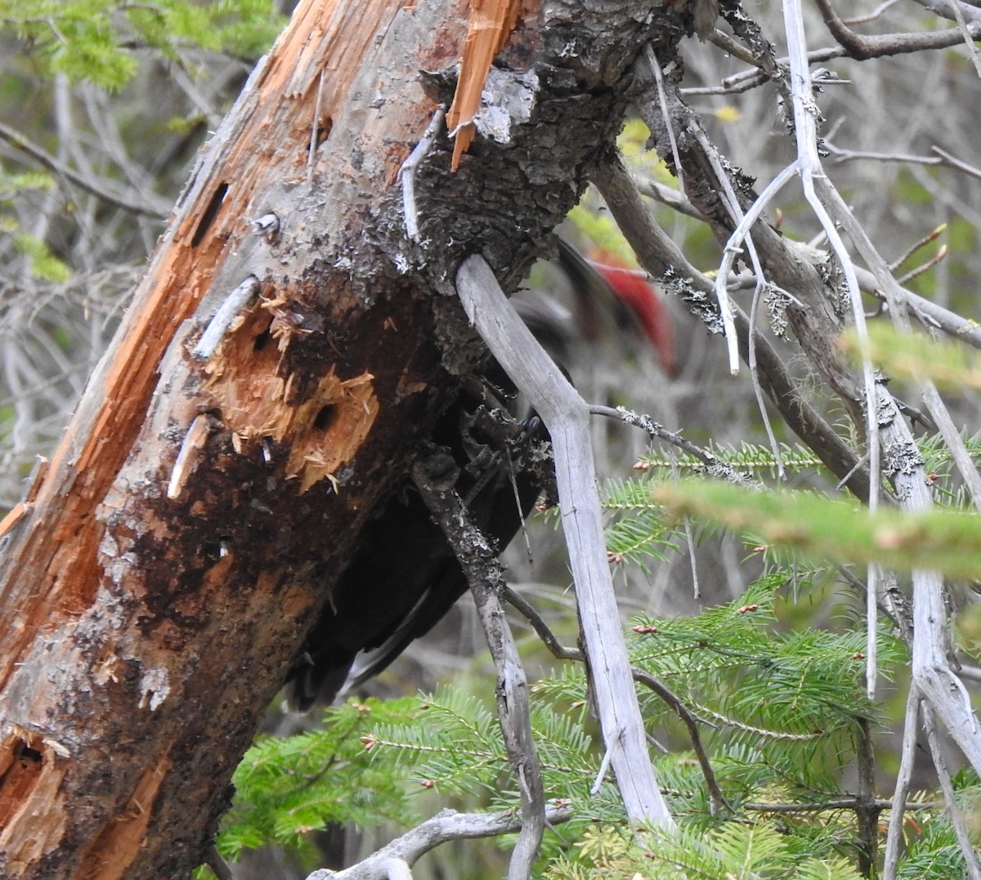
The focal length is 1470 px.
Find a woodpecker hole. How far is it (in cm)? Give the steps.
Pixel: (209, 215)
Edge pixels: (192, 247), (226, 183)
Span in pixels = √((226 − 192)² + (247 − 183)²) = 72 px
Actual span ≈ 4.6 cm
Depth = focal length × actual span ÷ span in pixels = 1470 × 4.6 ÷ 72 = 93.9 cm
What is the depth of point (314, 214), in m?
0.920
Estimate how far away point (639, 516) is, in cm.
116.1
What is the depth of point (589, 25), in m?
0.852
